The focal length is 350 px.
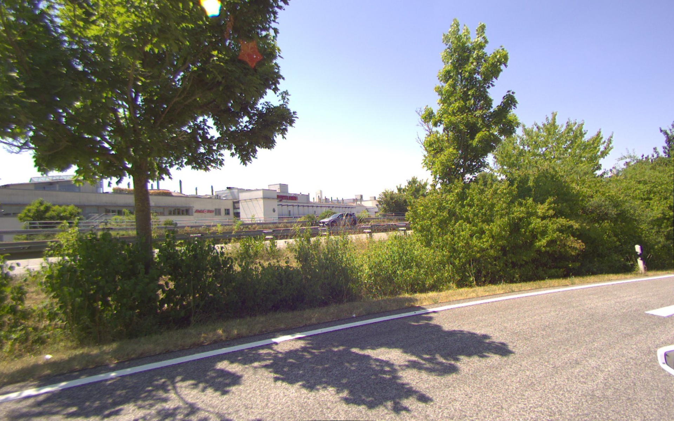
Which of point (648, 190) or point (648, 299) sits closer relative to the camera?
point (648, 299)

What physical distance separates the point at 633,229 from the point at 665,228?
2741 millimetres

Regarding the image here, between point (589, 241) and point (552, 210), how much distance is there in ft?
5.56

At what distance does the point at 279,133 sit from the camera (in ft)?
20.1

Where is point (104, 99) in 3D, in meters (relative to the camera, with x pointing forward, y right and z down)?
(4.40, -3.00, -1.39)

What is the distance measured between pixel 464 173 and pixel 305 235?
270 inches

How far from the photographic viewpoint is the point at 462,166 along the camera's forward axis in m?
12.3

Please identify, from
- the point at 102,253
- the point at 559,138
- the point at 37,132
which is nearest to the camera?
the point at 37,132

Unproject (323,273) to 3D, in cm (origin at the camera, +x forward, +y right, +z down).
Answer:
(750, -36, 126)

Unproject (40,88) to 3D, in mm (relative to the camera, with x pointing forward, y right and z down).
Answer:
(3676, -3186, -1269)

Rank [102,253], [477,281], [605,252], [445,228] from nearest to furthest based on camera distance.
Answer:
[102,253], [477,281], [445,228], [605,252]

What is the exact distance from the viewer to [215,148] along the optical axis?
6621 mm

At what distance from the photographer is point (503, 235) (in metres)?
10.1

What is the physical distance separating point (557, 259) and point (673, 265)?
5.36 meters

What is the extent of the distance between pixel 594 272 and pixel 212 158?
1077 centimetres

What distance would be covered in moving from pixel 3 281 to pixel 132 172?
2.01m

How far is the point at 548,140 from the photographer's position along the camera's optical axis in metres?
17.6

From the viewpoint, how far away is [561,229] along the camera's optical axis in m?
11.1

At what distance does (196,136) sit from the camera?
20.1 ft

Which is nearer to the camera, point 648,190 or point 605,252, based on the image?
point 605,252

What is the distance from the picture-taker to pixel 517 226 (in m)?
10.1

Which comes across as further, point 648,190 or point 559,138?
point 559,138

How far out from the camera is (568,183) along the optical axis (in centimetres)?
1271
